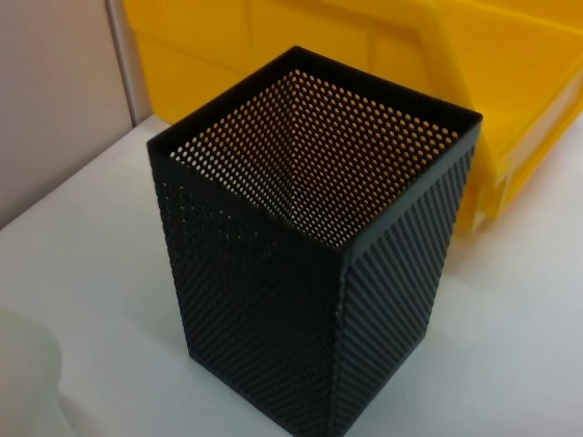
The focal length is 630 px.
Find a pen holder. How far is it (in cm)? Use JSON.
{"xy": [314, 260], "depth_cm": 15.9}
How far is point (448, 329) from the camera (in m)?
0.266
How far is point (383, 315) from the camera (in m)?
0.203
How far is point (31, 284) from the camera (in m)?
0.299
